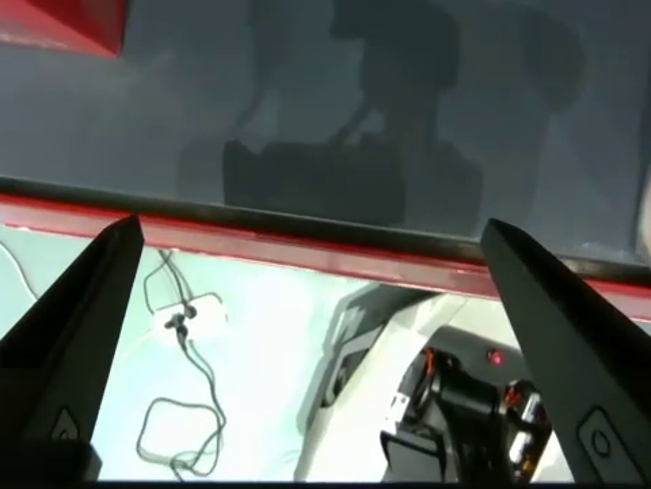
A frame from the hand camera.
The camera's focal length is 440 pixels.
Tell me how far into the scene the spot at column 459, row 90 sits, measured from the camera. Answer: about 19.5 centimetres
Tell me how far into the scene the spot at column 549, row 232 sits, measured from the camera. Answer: about 20.0 centimetres
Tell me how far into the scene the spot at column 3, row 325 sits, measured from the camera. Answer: about 112.7 centimetres
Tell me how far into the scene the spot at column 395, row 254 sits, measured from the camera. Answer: about 20.7 centimetres
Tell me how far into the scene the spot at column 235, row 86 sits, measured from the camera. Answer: about 19.4 centimetres
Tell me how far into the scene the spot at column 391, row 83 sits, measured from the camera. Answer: about 19.5 centimetres
